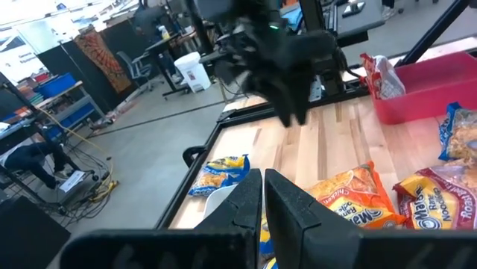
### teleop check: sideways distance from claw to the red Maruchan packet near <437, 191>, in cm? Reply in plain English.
The lateral move that lines the hand up with the red Maruchan packet near <437, 191> is 25.8 centimetres right.

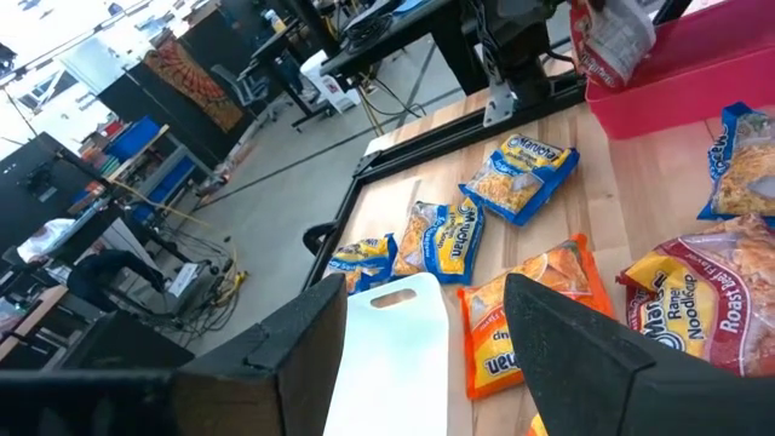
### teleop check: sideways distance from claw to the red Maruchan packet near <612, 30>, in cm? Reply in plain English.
The lateral move that lines the hand up with the red Maruchan packet near <612, 30> is 22.8 centimetres right.

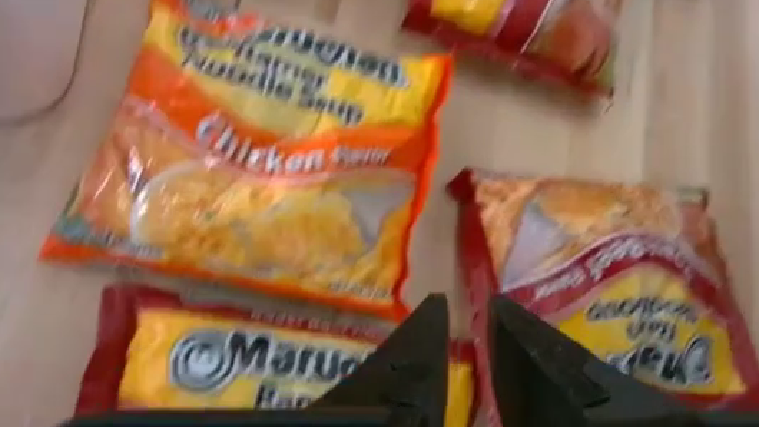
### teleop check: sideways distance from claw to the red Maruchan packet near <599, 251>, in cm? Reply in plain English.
The lateral move that lines the hand up with the red Maruchan packet near <599, 251> is 6.3 centimetres right.

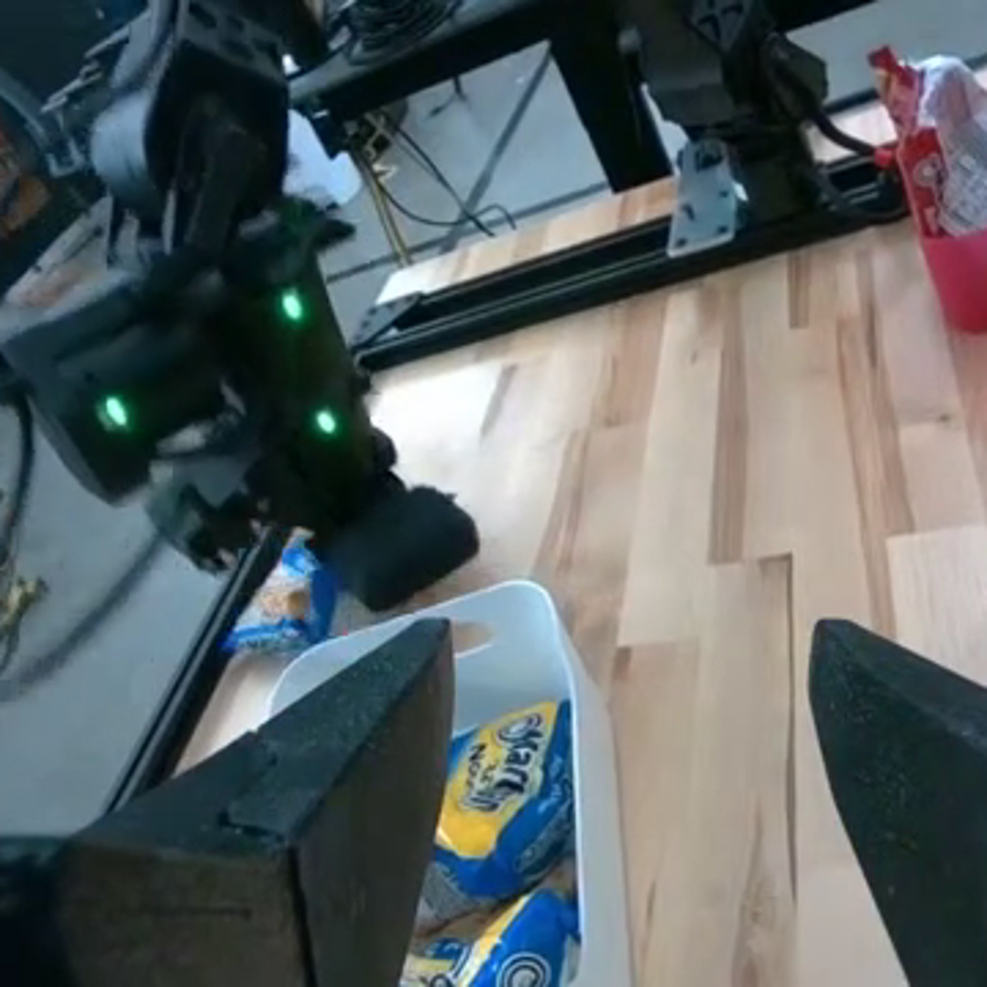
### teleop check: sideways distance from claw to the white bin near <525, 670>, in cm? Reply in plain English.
The lateral move that lines the hand up with the white bin near <525, 670> is 2.5 centimetres left.

